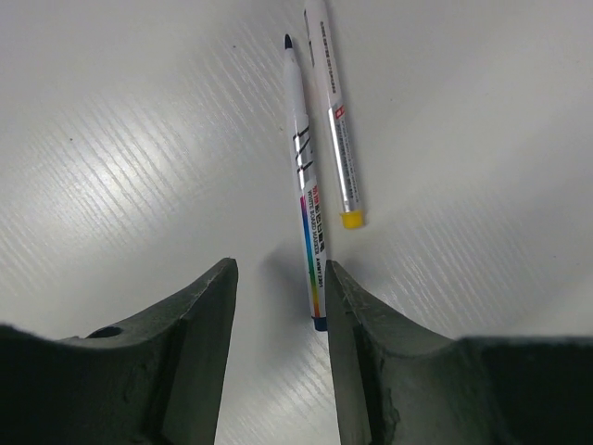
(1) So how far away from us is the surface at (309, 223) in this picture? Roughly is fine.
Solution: 165 mm.
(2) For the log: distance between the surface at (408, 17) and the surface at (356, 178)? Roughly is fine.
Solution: 75 mm.
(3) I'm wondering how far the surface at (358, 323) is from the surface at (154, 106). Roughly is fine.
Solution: 138 mm.
